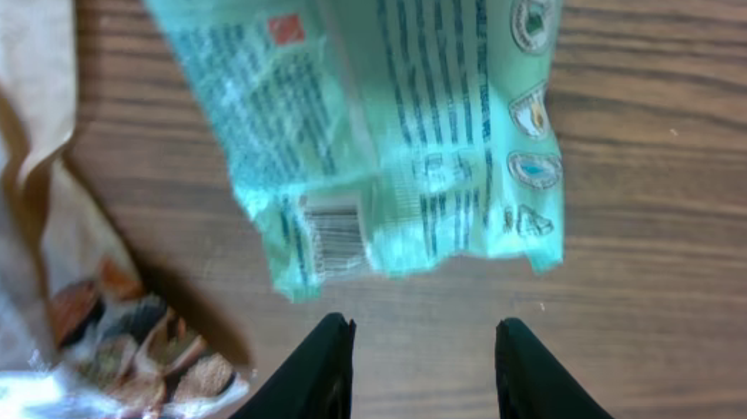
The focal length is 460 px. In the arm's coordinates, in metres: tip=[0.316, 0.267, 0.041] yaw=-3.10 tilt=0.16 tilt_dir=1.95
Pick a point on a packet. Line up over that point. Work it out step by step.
Packet: at (100, 362)
Going straight down, the gripper lands at: (428, 204)
Gap right in the image ≈ -0.089 m
Gap up in the image ≈ -0.030 m
Image right, in the arm's axes = (cos(yaw), sin(yaw)) = (cos(-3.10), sin(-3.10)) = (-0.999, -0.042)
Image up, in the arm's axes = (-sin(yaw), cos(yaw)) = (0.042, -0.999)
Move = gap right × image right + gap up × image up = -0.089 × (-0.999, -0.042) + (-0.030) × (0.042, -0.999) = (0.088, 0.034) m
Target = tip + move = (0.316, 0.267) + (0.088, 0.034) = (0.404, 0.301) m
Distance to move = √(0.088² + 0.034²) = 0.094 m
Already lined up (within 0.02 m)? 0.094 ≥ 0.02, so no
